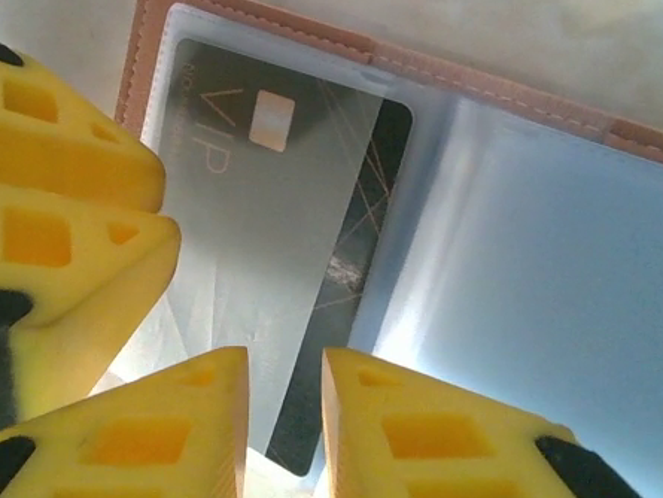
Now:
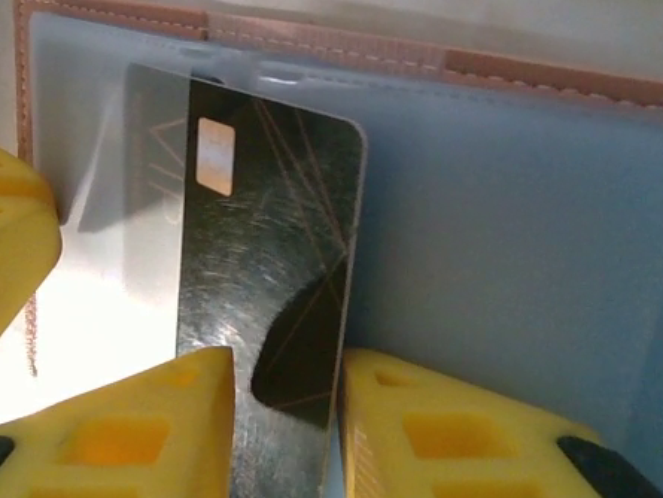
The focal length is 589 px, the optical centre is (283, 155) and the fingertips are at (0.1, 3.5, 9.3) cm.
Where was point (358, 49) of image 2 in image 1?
[527, 101]
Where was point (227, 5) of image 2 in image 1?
[393, 35]
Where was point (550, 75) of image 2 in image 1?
out of view
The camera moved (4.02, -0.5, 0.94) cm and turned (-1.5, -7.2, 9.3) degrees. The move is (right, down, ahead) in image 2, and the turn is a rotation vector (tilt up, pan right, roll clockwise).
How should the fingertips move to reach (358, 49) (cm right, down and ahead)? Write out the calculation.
In image 1: (527, 101)
Lens distortion: small
Corrected for the turn = (527, 101) rotated by (1.5, 7.2, -9.3) degrees = (605, 34)
Disparity in x = 605 - 358 = 247 px
Pixels from centre = 605 - 283 = 322 px
Depth = (focal length * move right - pixels from centre * move ahead) / disparity = (589 * 4.02 - 322 * 0.94) / 247 = (2367.78 - 302.68) / 247 = 2065.1 / 247 = 8.4 cm
Right of the camera = (x - centre x) * depth / focal length = (358 - 283) * 8.4 / 589 = 1.1 cm
Down from the camera = (y - centre y) * depth / focal length = (49 - 155) * 8.4 / 589 = -1.5 cm
From the fingertips = (right, down, depth) - fingertips = (1.1, -1.5, 8.4) - (0.1, 3.5, 9.3) = (1.0, -5.0, -0.9) cm
Is that point where the fingertips would close? no
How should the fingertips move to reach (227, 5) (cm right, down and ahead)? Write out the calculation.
In image 1: (393, 35)
Lens distortion: small
Corrected for the turn = (393, 35) rotated by (1.5, 7.2, -9.3) degrees = (449, -8)
Disparity in x = 449 - 227 = 222 px
Pixels from centre = 449 - 283 = 166 px
Depth = (focal length * move right - pixels from centre * move ahead) / disparity = (589 * 4.02 - 166 * 0.94) / 222 = (2367.78 - 156.04) / 222 = 2211.74 / 222 = 10.0 cm
Right of the camera = (x - centre x) * depth / focal length = (227 - 283) * 10.0 / 589 = -1.0 cm
Down from the camera = (y - centre y) * depth / focal length = (5 - 155) * 10.0 / 589 = -2.5 cm
From the fingertips = (right, down, depth) - fingertips = (-1.0, -2.5, 10.0) - (0.1, 3.5, 9.3) = (-1.1, -6.0, 0.7) cm
Is that point where the fingertips would close? no
